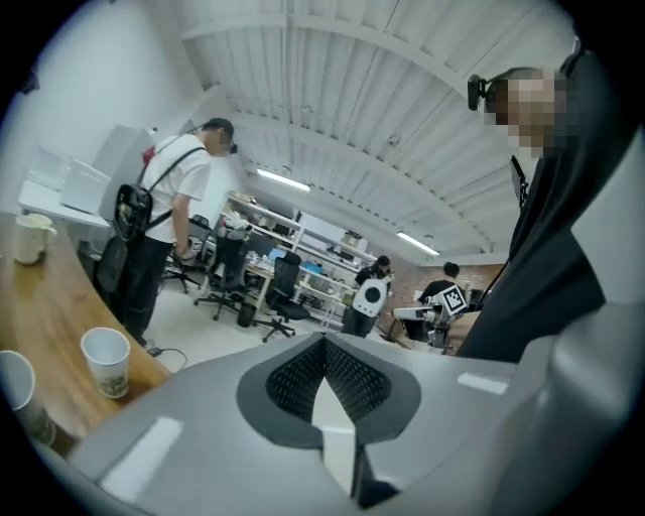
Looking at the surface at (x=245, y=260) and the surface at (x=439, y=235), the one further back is the surface at (x=439, y=235).
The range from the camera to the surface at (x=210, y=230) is 2.19 m.
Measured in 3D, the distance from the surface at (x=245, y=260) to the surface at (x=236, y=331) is 0.86 m.
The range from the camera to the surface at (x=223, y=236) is 1.54 m.
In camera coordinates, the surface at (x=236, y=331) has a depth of 1.55 m.
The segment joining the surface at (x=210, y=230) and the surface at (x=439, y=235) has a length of 4.69 m.
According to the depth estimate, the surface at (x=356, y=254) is 3.51 m from the camera.
